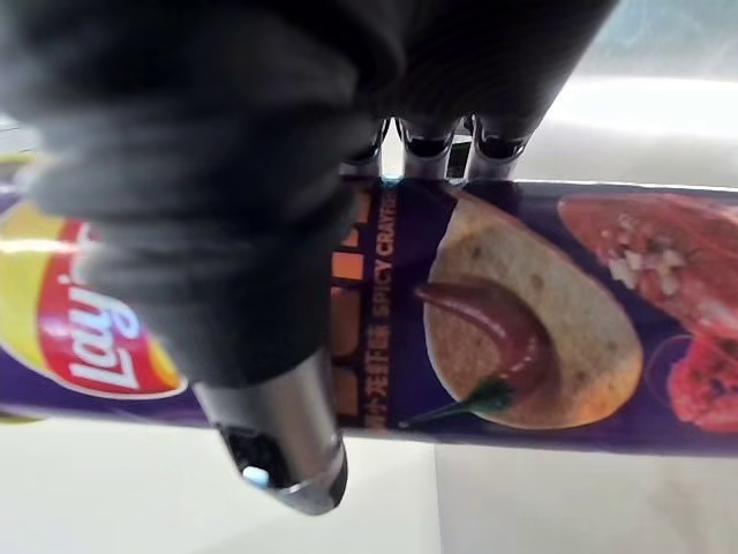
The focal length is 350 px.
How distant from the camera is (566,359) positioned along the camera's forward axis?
3.26 inches

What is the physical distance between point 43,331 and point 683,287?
15.4 cm

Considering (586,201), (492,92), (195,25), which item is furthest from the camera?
(586,201)

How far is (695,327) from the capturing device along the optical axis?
80 millimetres

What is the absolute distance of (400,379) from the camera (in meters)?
0.085

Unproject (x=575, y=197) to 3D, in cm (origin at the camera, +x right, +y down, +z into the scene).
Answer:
(5.6, -2.4, 9.1)

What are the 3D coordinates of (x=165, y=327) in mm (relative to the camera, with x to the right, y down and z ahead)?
(-31, 6, 56)

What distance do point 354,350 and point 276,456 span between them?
0.028 meters

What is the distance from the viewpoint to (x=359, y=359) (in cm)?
8.5

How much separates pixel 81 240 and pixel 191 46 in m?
0.069

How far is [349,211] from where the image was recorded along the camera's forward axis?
6.0 cm

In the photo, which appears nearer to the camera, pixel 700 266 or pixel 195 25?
pixel 195 25

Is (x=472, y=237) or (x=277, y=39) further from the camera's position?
(x=472, y=237)

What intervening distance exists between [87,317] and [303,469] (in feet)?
0.207

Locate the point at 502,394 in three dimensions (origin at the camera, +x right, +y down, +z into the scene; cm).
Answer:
(3.4, 2.5, 8.3)

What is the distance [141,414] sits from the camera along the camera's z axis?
0.092 m

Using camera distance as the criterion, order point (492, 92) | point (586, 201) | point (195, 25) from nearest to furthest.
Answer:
point (195, 25), point (492, 92), point (586, 201)

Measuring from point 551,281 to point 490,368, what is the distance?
0.026 metres

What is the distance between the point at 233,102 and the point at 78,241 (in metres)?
0.069

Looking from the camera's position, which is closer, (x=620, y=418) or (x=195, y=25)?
(x=195, y=25)

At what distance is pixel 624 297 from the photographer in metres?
0.083

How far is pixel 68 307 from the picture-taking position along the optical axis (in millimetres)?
84

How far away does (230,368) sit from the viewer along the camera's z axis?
0.060m
